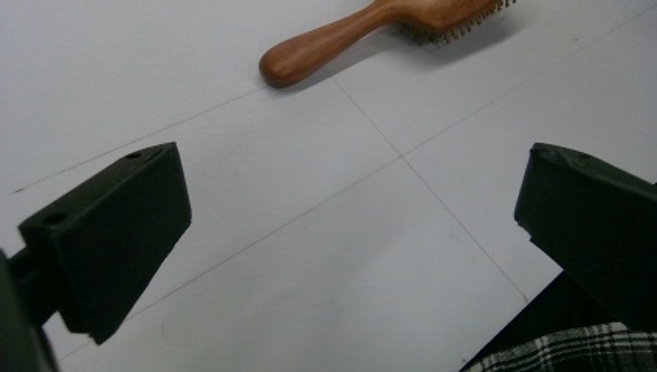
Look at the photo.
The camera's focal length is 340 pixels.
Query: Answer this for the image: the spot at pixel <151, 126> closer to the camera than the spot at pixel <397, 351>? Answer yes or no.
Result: No
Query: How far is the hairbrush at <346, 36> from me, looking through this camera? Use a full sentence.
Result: The hairbrush at <346, 36> lies at roughly 23.3 cm from the camera.
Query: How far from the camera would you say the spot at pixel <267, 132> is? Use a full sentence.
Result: Relative to the camera, the spot at pixel <267, 132> sits at a depth of 21.3 cm.
